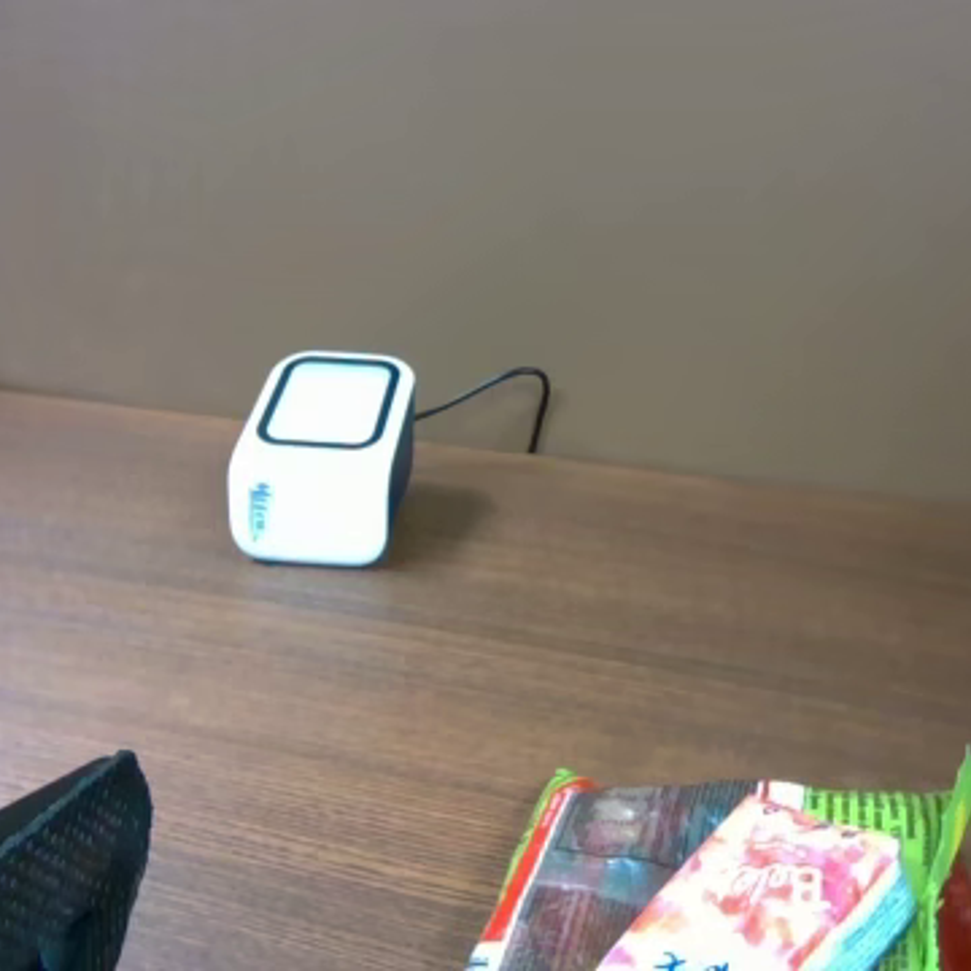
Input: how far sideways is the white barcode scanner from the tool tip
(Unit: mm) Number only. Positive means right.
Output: -138
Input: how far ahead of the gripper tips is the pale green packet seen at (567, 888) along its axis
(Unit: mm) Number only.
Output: 121
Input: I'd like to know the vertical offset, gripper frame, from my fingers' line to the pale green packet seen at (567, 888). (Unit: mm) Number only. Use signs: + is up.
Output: -155
